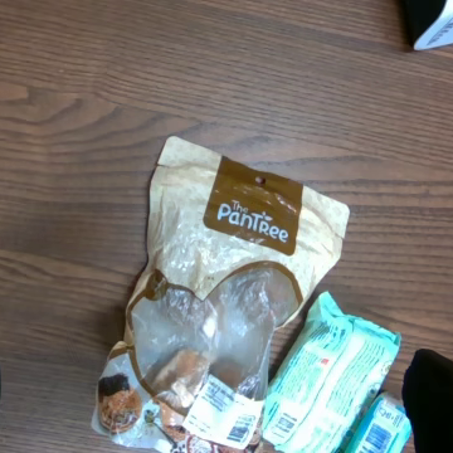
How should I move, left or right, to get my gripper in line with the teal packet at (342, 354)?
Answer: right
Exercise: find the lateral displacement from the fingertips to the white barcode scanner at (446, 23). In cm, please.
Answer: 18.5 cm to the right
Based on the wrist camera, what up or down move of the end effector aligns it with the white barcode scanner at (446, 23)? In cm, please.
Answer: 7.6 cm up
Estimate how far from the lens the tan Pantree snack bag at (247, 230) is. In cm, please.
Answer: 28.5 cm
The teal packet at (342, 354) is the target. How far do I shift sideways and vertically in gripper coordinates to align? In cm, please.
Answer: 11.3 cm to the right, 14.4 cm down
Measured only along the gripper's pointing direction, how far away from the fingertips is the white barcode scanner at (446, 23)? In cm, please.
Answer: 25.5 cm
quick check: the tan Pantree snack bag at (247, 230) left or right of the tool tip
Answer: right
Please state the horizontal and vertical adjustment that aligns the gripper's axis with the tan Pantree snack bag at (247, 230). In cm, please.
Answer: 4.1 cm to the right, 5.5 cm down
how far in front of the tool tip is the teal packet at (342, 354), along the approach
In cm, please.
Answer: 15.8 cm
